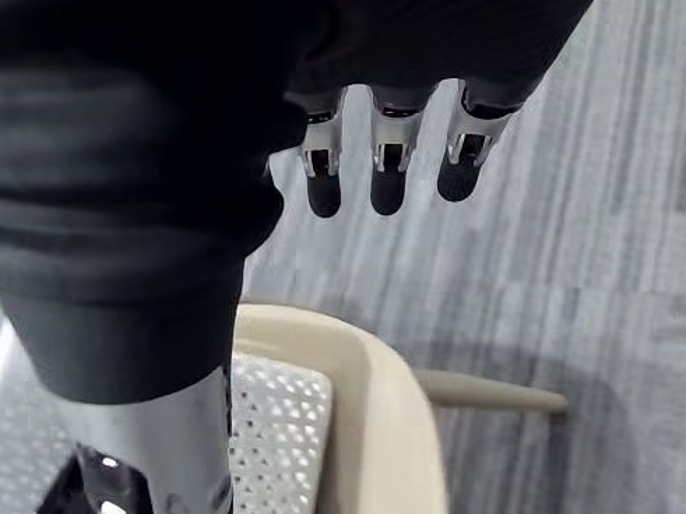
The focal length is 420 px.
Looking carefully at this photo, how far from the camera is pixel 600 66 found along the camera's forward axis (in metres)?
0.674

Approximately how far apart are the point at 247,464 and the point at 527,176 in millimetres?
601

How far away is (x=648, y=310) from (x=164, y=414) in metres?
0.623

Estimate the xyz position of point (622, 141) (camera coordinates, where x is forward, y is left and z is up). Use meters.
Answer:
(0.621, -0.394, 0.161)

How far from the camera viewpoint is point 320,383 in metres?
0.272

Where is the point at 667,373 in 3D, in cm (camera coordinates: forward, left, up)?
(50.4, -38.4, -13.9)

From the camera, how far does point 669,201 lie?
0.563m

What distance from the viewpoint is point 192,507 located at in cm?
9.1

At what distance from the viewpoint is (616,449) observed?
0.503 metres

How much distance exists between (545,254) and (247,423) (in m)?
0.511

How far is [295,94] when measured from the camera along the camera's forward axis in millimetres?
90

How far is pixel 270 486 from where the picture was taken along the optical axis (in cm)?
26.6

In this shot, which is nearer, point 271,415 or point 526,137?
point 271,415

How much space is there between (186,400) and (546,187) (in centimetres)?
68.9

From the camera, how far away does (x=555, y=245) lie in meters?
0.624

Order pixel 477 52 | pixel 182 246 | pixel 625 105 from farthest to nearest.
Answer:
pixel 625 105 > pixel 477 52 > pixel 182 246

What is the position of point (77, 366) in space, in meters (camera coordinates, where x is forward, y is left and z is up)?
(0.060, 0.039, -0.016)

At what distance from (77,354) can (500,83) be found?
9.8cm

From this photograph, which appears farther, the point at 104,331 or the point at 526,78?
the point at 526,78

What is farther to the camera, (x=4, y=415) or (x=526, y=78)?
(x=4, y=415)

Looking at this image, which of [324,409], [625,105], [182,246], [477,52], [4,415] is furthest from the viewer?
[625,105]

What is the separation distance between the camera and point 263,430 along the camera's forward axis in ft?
0.916

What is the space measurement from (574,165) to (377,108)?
1.987 ft
